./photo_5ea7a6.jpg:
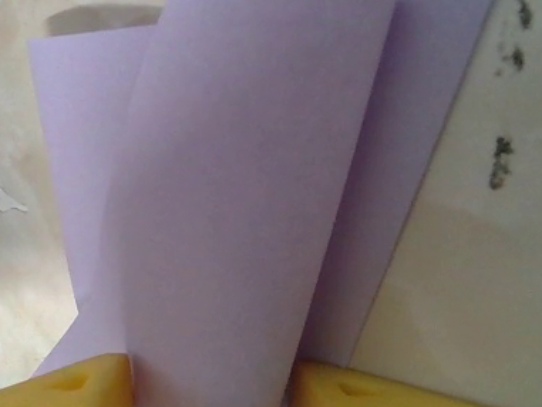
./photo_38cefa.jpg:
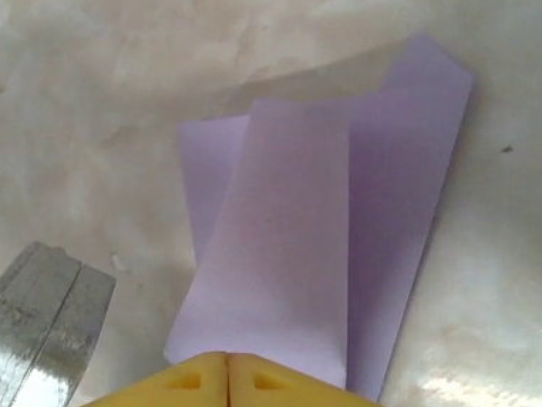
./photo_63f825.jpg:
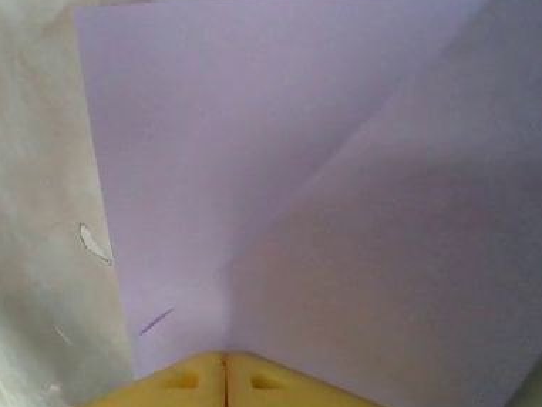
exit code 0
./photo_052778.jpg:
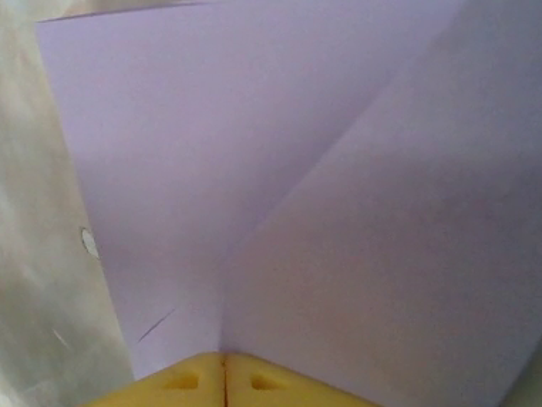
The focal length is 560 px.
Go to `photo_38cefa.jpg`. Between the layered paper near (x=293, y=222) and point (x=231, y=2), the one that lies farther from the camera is point (x=231, y=2).
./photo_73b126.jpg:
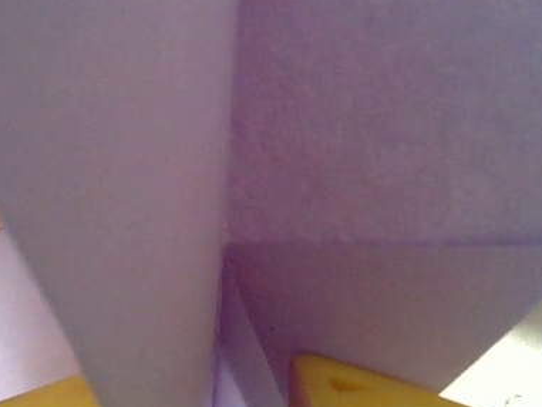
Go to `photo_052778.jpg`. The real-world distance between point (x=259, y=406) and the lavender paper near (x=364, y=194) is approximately 1.2 in.
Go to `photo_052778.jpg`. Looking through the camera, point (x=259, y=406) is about 2.9 in away.
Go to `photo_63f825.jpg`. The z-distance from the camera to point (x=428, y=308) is 2.5 in.
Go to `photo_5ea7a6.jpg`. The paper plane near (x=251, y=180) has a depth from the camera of 2.9 in.
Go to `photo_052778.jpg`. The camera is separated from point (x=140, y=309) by 4.3 in.
